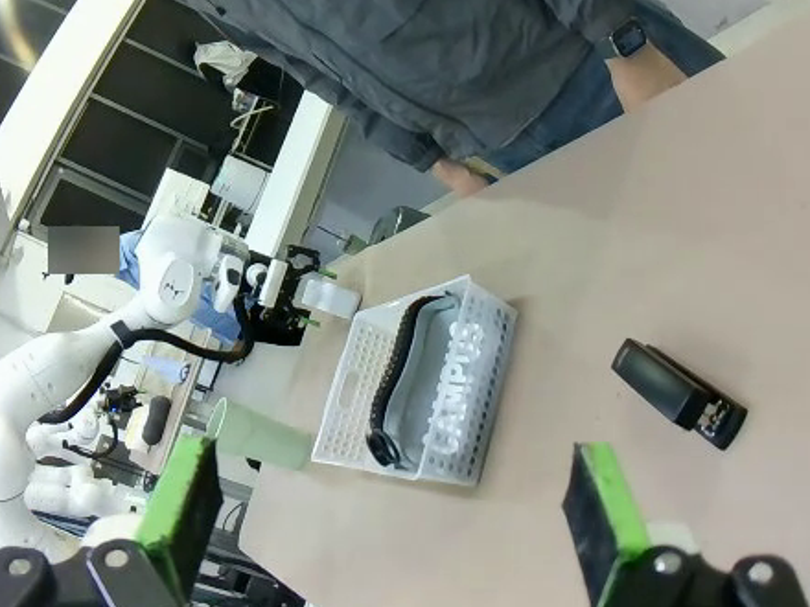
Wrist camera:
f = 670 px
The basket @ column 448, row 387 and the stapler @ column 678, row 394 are 295 millimetres apart.
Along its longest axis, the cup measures 171 millimetres.
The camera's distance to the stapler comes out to 396 millimetres.
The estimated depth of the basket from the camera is 664 millimetres.
